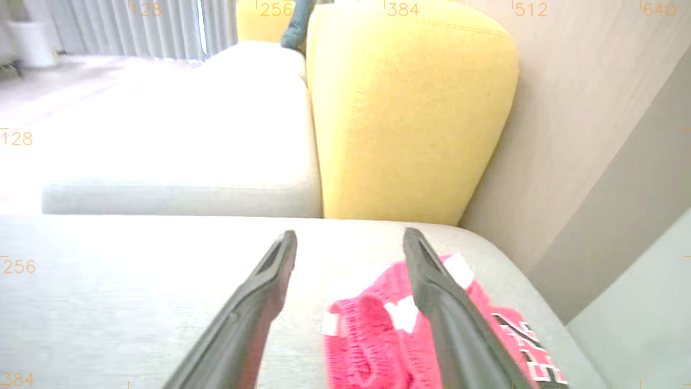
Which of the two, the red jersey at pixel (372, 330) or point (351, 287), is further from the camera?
My answer is point (351, 287).
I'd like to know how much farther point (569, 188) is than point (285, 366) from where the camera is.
I'd say 0.145 m.
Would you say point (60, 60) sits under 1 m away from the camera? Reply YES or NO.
NO
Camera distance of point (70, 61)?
2.565 m or so.
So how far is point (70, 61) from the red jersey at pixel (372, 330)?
That's roughly 4.063 m.
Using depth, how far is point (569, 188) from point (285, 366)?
Looks like 0.442 m.
